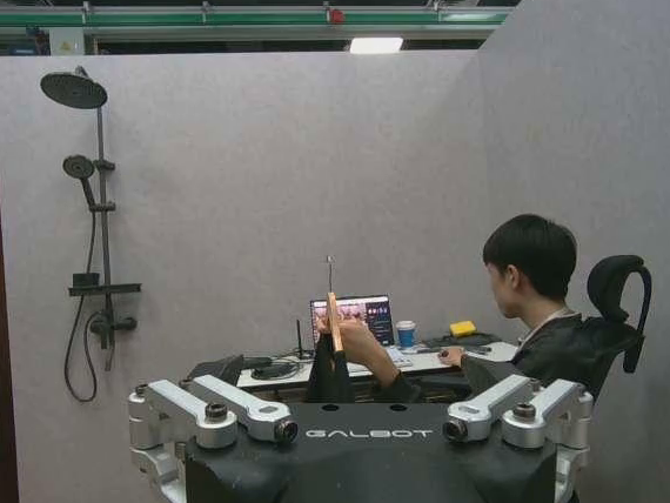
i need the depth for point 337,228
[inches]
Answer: Estimated at 86.0 in.
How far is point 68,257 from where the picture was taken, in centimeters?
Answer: About 203.5 cm.
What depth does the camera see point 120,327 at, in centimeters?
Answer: Somewhere near 200.6 cm.
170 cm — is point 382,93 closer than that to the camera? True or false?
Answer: False
